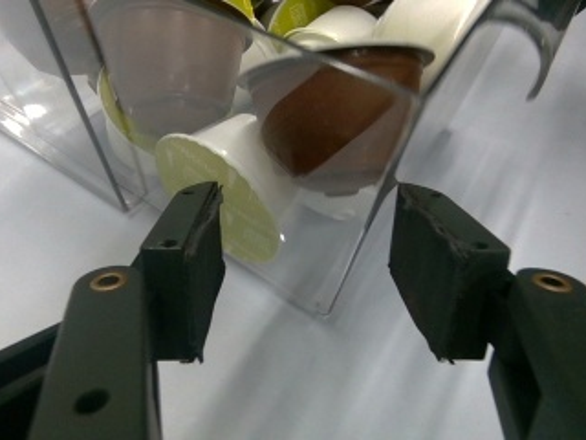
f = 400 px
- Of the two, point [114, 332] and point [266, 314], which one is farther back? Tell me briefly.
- Farther: point [266, 314]
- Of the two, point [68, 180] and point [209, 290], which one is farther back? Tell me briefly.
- Farther: point [68, 180]
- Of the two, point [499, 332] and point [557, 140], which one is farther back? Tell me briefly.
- Farther: point [557, 140]
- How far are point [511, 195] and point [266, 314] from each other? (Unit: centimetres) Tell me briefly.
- The distance is about 13.3 cm.
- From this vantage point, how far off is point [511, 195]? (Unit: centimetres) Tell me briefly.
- Close to 19.4 cm.
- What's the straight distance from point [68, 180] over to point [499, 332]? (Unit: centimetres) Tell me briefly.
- I'd say 18.2 cm.
